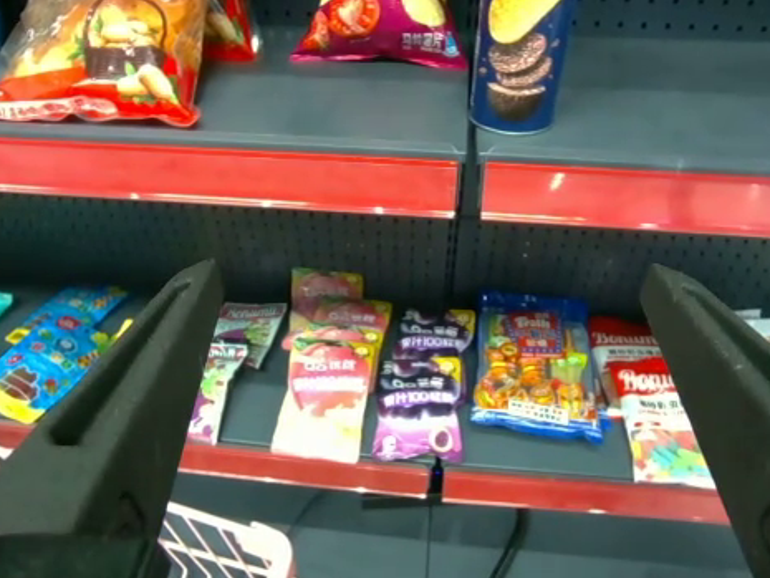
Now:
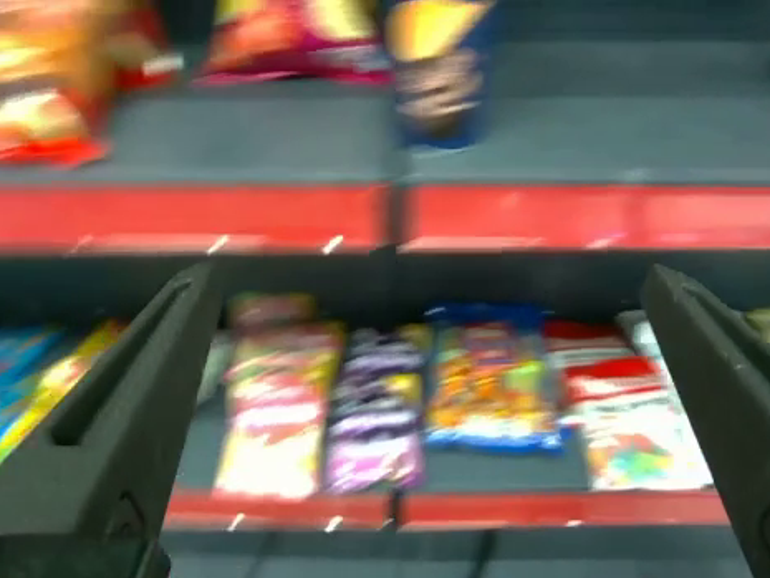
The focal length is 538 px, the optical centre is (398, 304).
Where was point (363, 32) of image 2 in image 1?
[439, 20]
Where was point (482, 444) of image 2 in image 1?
[524, 428]
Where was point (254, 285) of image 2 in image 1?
[312, 260]
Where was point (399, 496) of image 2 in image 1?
[440, 470]
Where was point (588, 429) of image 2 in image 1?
[631, 422]
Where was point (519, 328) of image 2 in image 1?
[564, 321]
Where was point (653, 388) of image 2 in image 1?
hidden
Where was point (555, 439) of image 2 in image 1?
[595, 429]
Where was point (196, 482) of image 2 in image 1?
[248, 442]
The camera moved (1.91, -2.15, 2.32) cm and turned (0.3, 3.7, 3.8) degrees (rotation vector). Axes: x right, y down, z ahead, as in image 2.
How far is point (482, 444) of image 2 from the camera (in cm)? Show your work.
Match in image 1: (524, 428)
Lens distortion: small
Without the rotation = (524, 428) rotated by (-0.3, -3.7, -3.8) degrees = (496, 422)
Disparity in y = 422 − 444 = -22 px
Pixels from centre = 422 − 304 = 118 px
Depth = (focal length × move down − pixels from centre × move ahead) ÷ disparity = (538 × (-2.15) − 118 × 2.32) ÷ (-22) = (-1156.7 − 273.76) ÷ (-22) = -1430.46 ÷ (-22) = 65.0 cm
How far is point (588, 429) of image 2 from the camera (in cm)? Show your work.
Match in image 1: (631, 422)
Lens distortion: small
Without the rotation = (631, 422) rotated by (-0.3, -3.7, -3.8) degrees = (598, 408)
Disparity in y = 408 − 429 = -21 px
Pixels from centre = 408 − 304 = 104 px
Depth = (focal length × move down − pixels from centre × move ahead) ÷ disparity = (538 × (-2.15) − 104 × 2.32) ÷ (-21) = (-1156.7 − 241.28) ÷ (-21) = -1397.98 ÷ (-21) = 66.6 cm
